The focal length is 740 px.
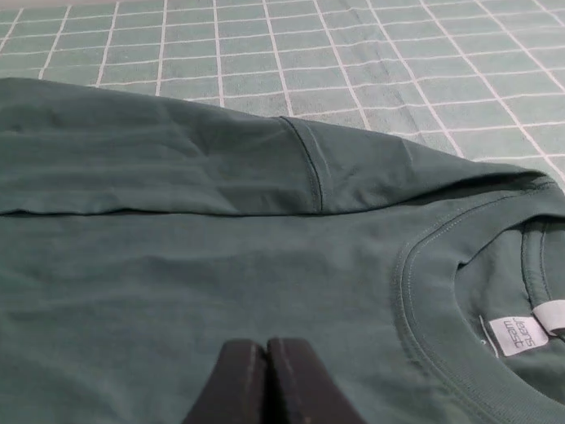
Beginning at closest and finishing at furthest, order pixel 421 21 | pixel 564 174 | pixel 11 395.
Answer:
pixel 11 395
pixel 564 174
pixel 421 21

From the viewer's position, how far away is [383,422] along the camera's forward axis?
29.5cm

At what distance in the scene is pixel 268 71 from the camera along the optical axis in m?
0.59

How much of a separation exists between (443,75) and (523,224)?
7.92 inches

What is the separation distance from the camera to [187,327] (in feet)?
1.13

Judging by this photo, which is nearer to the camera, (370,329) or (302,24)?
(370,329)

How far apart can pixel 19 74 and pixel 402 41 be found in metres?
0.32

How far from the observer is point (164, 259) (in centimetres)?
38.6

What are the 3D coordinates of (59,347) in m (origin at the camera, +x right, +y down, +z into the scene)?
(-0.102, 0.062, 0.334)

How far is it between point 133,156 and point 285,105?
0.406ft

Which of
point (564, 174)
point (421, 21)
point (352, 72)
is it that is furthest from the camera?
point (421, 21)

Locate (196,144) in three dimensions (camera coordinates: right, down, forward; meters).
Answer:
(-0.055, -0.043, 0.468)

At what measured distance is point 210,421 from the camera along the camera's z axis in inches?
3.48

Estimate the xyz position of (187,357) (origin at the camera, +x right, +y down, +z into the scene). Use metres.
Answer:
(-0.043, 0.065, 0.328)

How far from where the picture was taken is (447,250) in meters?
0.38

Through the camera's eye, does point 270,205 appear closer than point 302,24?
Yes

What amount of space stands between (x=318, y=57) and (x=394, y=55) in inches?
2.40

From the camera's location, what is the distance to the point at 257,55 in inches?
24.22

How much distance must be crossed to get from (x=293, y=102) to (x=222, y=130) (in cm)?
9.0

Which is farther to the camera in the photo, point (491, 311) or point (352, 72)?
point (352, 72)

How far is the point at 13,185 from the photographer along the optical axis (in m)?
0.45

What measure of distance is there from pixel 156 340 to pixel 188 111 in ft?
0.64

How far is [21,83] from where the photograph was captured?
1.768 feet
